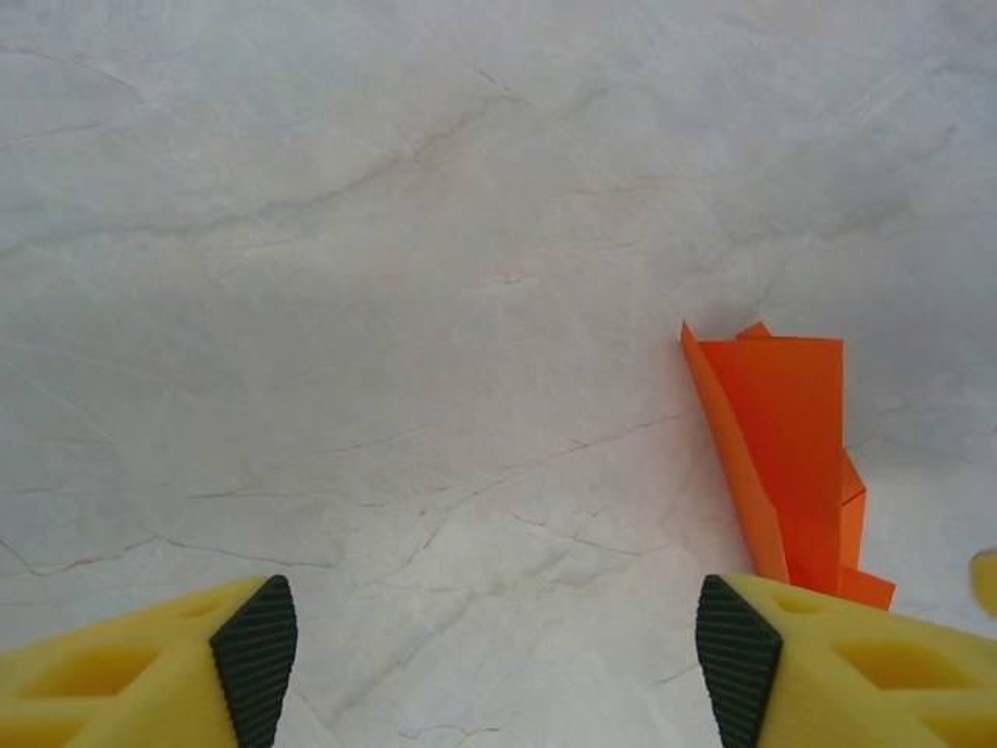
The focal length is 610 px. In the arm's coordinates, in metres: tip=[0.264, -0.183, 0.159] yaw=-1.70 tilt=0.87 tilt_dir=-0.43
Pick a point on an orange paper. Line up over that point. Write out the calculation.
Orange paper: at (770, 390)
Where the gripper would land: (361, 608)
Gap right in the image ≈ 0.163 m
Gap up in the image ≈ 0.088 m
Image right, in the arm's axes = (cos(yaw), sin(yaw)) = (cos(-1.70), sin(-1.70)) = (-0.129, -0.992)
Image up, in the arm's axes = (-sin(yaw), cos(yaw)) = (0.992, -0.129)
Move = gap right × image right + gap up × image up = 0.163 × (-0.129, -0.992) + 0.088 × (0.992, -0.129) = (0.066, -0.173) m
New position = tip + move = (0.264, -0.183) + (0.066, -0.173) = (0.330, -0.356) m
Distance to move = √(0.066² + (-0.173)²) = 0.185 m
Already lined up (within 0.02 m)? 0.185 ≥ 0.02, so no
